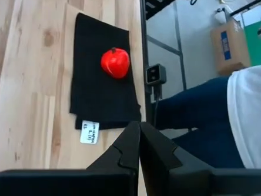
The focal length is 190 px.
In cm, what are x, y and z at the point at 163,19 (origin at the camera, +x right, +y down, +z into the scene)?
(41.4, -98.1, 239.7)

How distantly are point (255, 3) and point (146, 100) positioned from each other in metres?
4.52

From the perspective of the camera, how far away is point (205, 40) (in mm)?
3086

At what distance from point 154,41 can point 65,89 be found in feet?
6.34

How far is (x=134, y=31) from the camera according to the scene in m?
0.53

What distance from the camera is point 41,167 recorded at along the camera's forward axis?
0.29m

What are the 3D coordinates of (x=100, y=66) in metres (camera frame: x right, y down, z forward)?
(-0.064, -0.067, 0.407)

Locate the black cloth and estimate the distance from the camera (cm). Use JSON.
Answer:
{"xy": [94, 96], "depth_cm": 37.9}

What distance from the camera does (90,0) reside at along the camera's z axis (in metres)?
0.45

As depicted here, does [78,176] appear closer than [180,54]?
Yes

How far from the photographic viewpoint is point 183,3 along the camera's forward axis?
290.8 centimetres

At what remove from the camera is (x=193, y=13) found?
10.035ft

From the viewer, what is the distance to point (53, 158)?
310 millimetres

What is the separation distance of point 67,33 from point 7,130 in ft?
0.72

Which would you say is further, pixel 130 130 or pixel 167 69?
pixel 167 69

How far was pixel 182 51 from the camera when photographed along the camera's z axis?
2.51 meters

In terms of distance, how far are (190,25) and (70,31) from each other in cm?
283.8

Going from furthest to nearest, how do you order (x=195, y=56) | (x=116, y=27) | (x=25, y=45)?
(x=195, y=56), (x=116, y=27), (x=25, y=45)
